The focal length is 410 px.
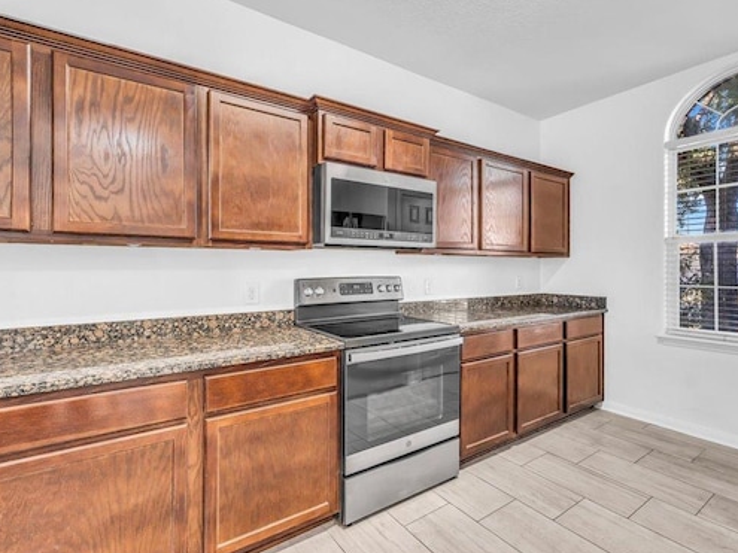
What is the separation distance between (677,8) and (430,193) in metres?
1.81

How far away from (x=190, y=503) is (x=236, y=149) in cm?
162

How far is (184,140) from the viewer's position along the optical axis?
6.61ft

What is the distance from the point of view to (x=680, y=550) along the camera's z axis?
6.04 feet

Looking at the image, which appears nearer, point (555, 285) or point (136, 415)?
point (136, 415)

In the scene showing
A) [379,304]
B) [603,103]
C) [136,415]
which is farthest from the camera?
[603,103]

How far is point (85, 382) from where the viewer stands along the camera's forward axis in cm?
152

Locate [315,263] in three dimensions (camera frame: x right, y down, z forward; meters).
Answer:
(-0.34, -0.09, 2.76)

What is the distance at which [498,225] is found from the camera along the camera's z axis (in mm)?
3316

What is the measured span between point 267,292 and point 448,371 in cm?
121

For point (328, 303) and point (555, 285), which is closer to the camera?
point (328, 303)

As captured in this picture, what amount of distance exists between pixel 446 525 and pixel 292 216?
6.03ft

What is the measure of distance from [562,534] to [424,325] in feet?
4.21

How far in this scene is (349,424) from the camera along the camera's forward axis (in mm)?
2107

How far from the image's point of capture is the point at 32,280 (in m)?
1.98

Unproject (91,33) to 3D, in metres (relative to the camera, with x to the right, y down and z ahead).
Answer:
(-1.35, -1.19, 2.12)

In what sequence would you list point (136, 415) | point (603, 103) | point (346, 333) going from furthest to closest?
point (603, 103) → point (346, 333) → point (136, 415)

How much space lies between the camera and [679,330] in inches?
125

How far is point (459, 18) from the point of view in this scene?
2494 mm

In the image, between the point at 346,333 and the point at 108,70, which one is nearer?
the point at 108,70

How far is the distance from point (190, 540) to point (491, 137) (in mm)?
3677

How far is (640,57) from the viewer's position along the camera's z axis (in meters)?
2.86

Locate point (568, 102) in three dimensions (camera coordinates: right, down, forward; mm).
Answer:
(1888, -1642, 3698)
